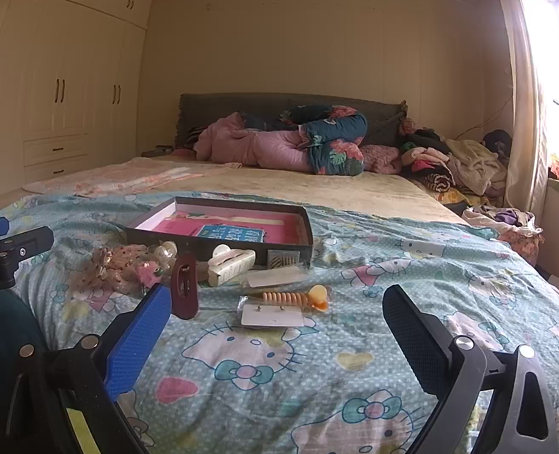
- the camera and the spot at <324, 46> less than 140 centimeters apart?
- no
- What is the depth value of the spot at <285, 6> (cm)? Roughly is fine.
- about 198 centimeters
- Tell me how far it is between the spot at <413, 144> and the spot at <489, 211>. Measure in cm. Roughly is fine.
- about 76 centimeters
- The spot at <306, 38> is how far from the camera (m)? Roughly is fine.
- about 2.07 meters
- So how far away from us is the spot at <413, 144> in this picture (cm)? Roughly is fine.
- about 170 centimeters
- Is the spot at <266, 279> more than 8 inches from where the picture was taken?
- yes
